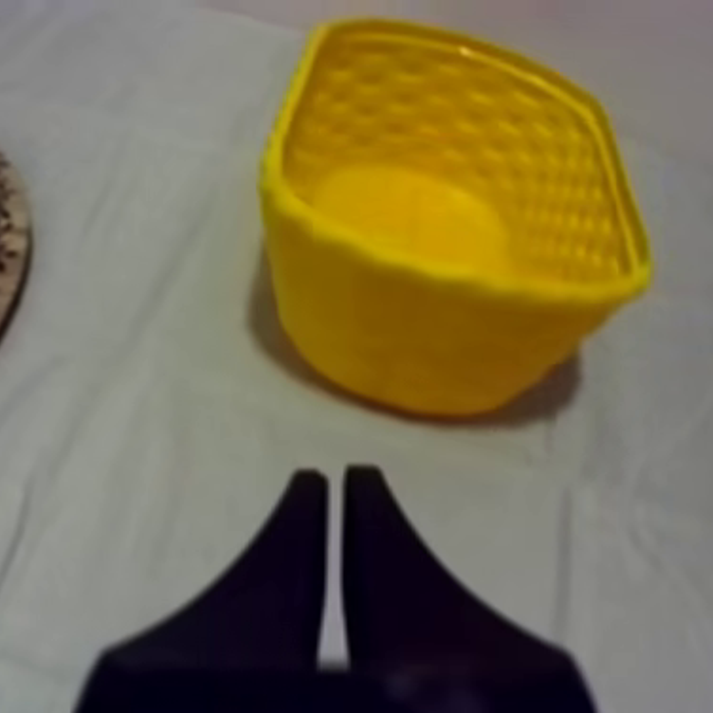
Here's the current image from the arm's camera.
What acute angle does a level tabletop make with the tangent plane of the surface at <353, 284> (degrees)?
roughly 80 deg
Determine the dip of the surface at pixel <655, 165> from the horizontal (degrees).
roughly 0 deg
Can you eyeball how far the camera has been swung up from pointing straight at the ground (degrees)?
roughly 40 deg
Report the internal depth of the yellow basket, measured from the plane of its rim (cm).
roughly 10.6 cm
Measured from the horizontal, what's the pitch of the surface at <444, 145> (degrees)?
roughly 80 deg
